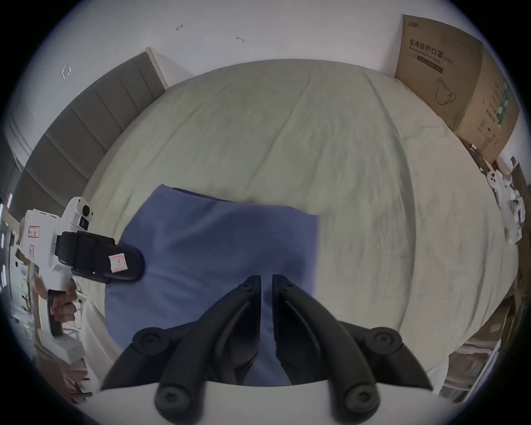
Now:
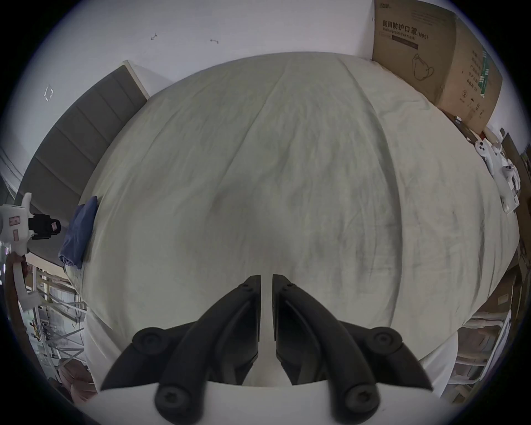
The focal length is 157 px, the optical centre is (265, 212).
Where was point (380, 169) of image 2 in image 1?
[400, 199]
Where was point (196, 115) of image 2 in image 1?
[218, 115]
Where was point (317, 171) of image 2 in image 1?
[343, 195]
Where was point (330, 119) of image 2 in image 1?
[356, 140]
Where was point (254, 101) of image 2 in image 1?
[280, 109]
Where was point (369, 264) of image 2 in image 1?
[381, 292]
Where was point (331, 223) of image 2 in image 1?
[352, 250]
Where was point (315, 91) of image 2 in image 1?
[342, 107]
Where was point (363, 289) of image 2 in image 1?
[373, 314]
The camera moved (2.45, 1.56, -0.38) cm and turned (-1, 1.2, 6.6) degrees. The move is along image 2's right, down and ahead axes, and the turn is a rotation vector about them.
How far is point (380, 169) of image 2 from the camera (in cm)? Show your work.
Same point in image 1: (400, 199)
Lens distortion: too large to triangulate
Depth by eye ≈ 17.0 cm
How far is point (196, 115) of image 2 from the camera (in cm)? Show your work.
Same point in image 1: (218, 115)
Lens distortion: too large to triangulate
Depth by eye ≈ 31.0 cm
